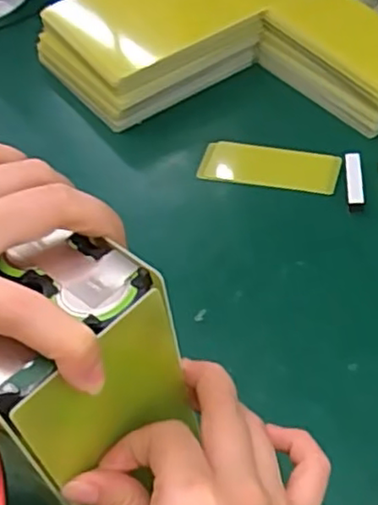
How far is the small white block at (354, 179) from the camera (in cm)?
47.8
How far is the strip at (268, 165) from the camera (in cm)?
50.2
